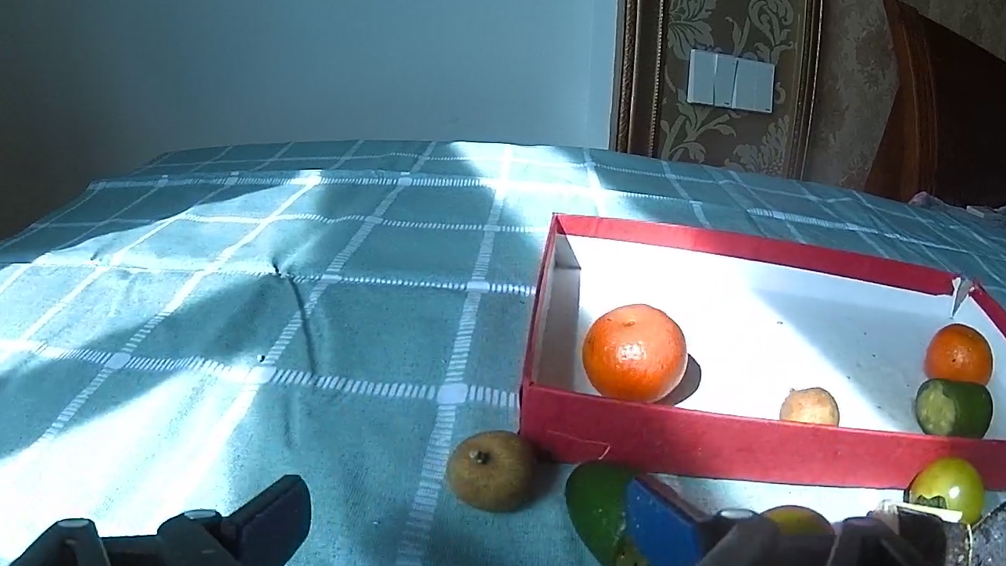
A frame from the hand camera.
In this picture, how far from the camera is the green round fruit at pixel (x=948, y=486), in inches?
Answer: approx. 6.1 in
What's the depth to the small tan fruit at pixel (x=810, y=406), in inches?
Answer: approx. 8.0 in
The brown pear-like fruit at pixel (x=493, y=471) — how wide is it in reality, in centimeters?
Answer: approx. 2.9 cm
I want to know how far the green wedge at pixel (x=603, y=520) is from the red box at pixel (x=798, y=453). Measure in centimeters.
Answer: approx. 8.3 cm
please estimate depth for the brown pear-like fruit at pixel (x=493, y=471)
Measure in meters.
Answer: approx. 0.182 m
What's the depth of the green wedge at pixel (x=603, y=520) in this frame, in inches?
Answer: approx. 6.7 in
